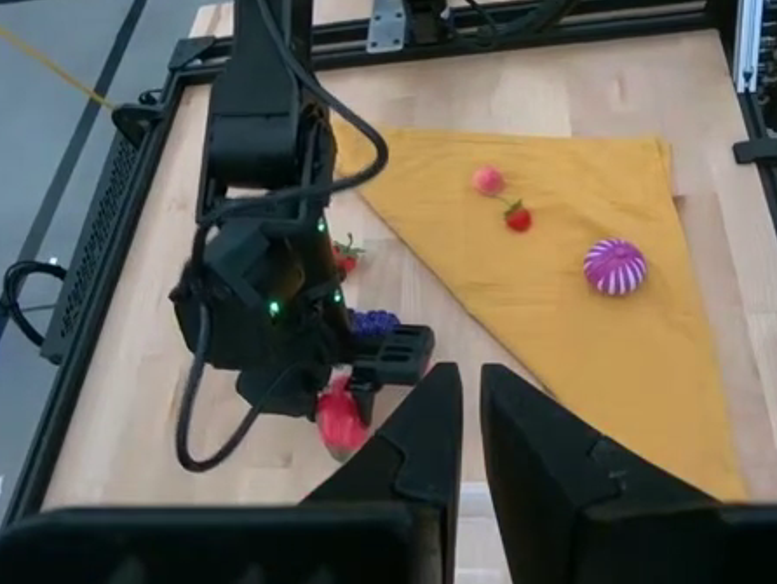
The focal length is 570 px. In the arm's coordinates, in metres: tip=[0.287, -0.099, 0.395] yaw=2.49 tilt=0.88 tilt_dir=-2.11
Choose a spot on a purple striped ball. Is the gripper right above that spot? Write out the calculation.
Purple striped ball: at (615, 269)
Spot straight below the gripper: (500, 562)
Error right in the image ≈ 0.122 m
Error up in the image ≈ 0.240 m
Image right, in the arm's axes = (cos(yaw), sin(yaw)) = (cos(2.49), sin(2.49)) = (-0.795, 0.606)
Image up, in the arm's axes = (-sin(yaw), cos(yaw)) = (-0.606, -0.795)
Move = error right · image right + error up · image up = 0.122 · (-0.795, 0.606) + 0.240 · (-0.606, -0.795) = (-0.242, -0.117) m
New position = tip + move = (0.287, -0.099) + (-0.242, -0.117) = (0.045, -0.216) m
Length of the move = √((-0.242)² + (-0.117)²) = 0.269 m
Lined up (within 0.02 m)? 0.269 ≥ 0.02, so no
